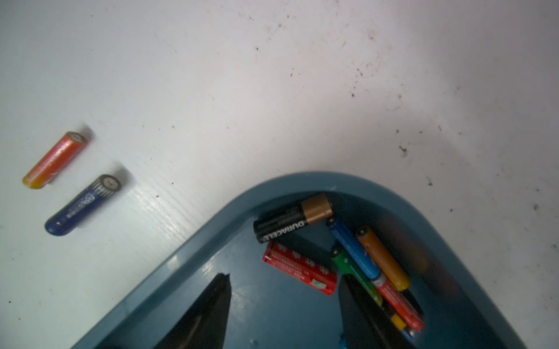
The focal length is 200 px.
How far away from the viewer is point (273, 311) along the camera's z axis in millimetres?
135

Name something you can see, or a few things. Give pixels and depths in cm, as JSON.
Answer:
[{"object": "box", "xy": [193, 241], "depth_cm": 6.5}, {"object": "boxed red battery", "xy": [299, 269], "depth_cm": 12.1}, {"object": "black battery", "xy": [292, 218], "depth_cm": 11.8}]

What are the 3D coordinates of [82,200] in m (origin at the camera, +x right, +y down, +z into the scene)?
(-0.121, 0.015, 0.120)

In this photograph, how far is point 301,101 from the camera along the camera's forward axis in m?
0.119

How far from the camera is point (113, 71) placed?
11.7 cm

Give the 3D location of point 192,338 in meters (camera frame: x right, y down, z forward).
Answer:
(-0.028, 0.049, 0.063)

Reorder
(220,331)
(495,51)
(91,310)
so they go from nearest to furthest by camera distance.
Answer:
(220,331), (495,51), (91,310)

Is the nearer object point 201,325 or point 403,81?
point 201,325

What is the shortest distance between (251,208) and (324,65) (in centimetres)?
9.4

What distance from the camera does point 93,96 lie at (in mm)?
119

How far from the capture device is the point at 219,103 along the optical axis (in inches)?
4.68

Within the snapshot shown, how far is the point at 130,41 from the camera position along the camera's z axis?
0.115 m

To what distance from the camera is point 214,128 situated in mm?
121

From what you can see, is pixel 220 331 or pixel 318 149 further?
pixel 318 149

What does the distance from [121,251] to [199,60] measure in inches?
4.99

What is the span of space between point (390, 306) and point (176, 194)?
154 mm

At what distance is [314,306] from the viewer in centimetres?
13.4

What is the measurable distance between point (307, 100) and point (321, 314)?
0.436 ft
